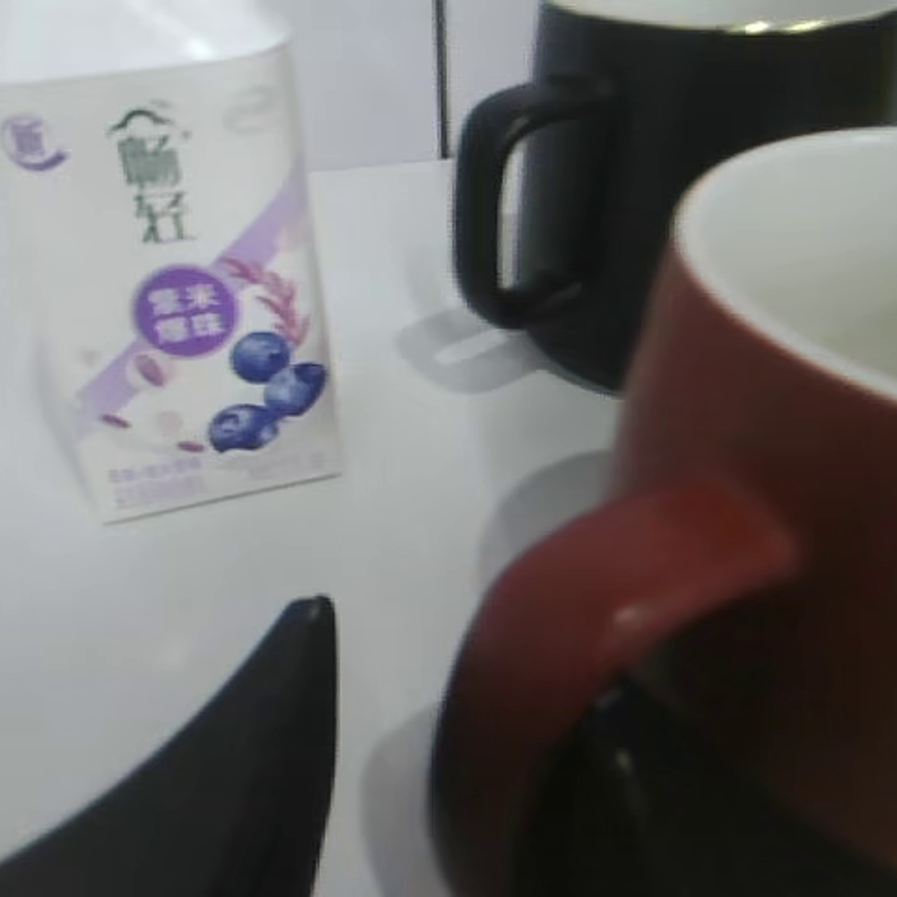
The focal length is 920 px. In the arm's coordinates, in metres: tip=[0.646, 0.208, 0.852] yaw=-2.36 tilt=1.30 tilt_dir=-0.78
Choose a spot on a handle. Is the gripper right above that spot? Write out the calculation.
Handle: at (653, 561)
Spot straight below the gripper: (426, 817)
Error right in the image ≈ 0.025 m
Error up in the image ≈ -0.008 m (measured in the arm's xy plane; from this camera angle, the point appears above the landing spot)
Image right, in the arm's axes = (cos(yaw), sin(yaw)) = (cos(-2.36), sin(-2.36)) = (-0.710, -0.704)
Image up, in the arm's axes = (-sin(yaw), cos(yaw)) = (0.704, -0.710)
Move = error right * image right + error up * image up = 0.025 * (-0.710, -0.704) + (-0.008) * (0.704, -0.710) = (-0.023, -0.012) m
Goal = tip + move = (0.646, 0.208) + (-0.023, -0.012) = (0.623, 0.196) m
Length of the move = sqrt((-0.023)^2 + (-0.012)^2) = 0.026 m
Lined up (within 0.02 m)? 0.026 >= 0.02, so no
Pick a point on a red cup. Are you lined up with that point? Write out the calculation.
Red cup: at (795, 537)
Spot straight below the gripper: (426, 817)
Error right in the image ≈ 0.040 m
Error up in the image ≈ -0.006 m (measured in the arm's xy plane; from this camera angle, the point appears above the landing spot)
Image right, in the arm's axes = (cos(yaw), sin(yaw)) = (cos(-2.36), sin(-2.36)) = (-0.710, -0.704)
Image up, in the arm's axes = (-sin(yaw), cos(yaw)) = (0.704, -0.710)
Move = error right * image right + error up * image up = 0.040 * (-0.710, -0.704) + (-0.006) * (0.704, -0.710) = (-0.033, -0.024) m
Goal = tip + move = (0.646, 0.208) + (-0.033, -0.024) = (0.613, 0.184) m
Length of the move = sqrt((-0.033)^2 + (-0.024)^2) = 0.041 m
Lined up (within 0.02 m)? 0.041 >= 0.02, so no
